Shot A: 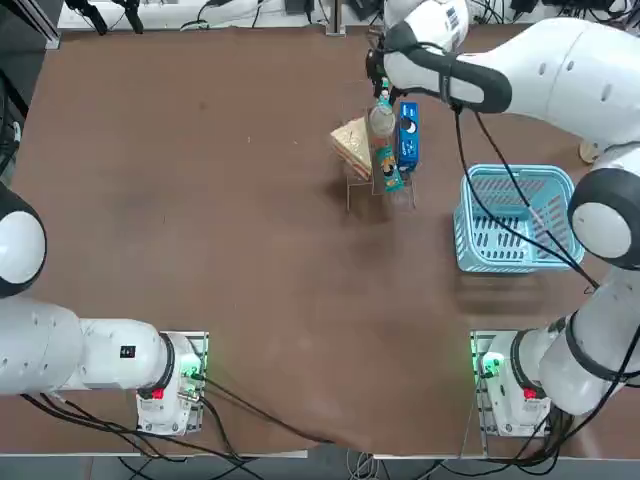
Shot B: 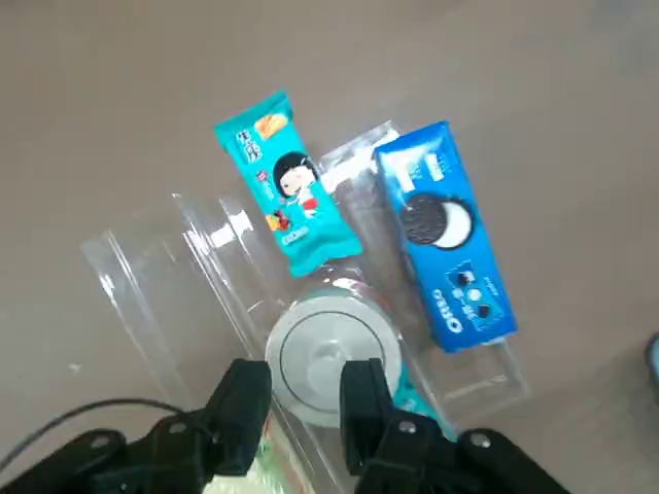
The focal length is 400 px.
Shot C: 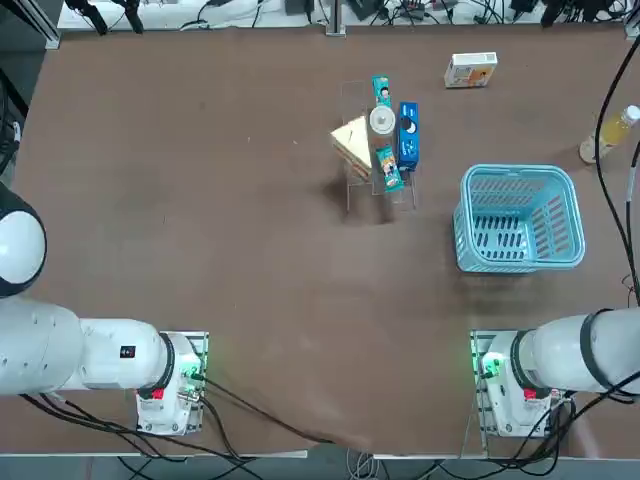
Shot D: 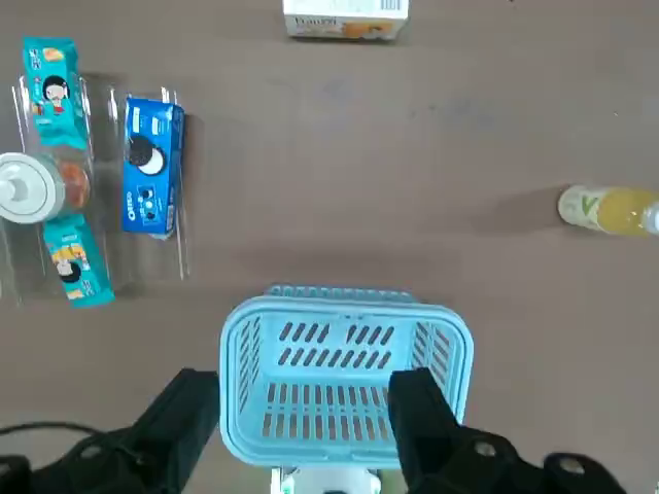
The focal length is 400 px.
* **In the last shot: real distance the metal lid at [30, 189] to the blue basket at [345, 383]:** 537 millimeters
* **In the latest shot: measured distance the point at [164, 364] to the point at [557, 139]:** 752 millimeters
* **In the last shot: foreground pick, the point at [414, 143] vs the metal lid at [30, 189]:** the metal lid at [30, 189]
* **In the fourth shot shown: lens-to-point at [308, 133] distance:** 612 millimeters
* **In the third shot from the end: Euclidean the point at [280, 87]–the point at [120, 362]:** 328 millimeters
